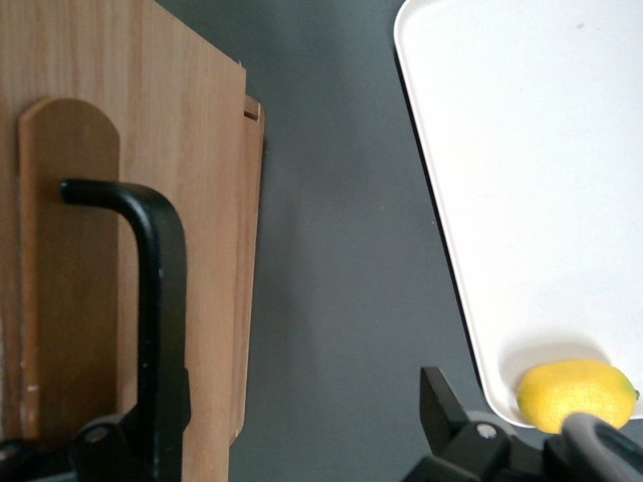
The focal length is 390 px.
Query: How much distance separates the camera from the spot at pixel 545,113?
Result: The depth is 31.0 cm.
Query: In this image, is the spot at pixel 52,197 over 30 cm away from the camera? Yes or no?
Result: no
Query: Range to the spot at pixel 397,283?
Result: I'd estimate 36.2 cm.
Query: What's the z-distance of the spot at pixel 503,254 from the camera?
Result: About 33.0 cm.
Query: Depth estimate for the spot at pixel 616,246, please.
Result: The depth is 30.7 cm.
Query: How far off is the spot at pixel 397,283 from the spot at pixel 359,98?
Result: Somewhere around 17.4 cm.
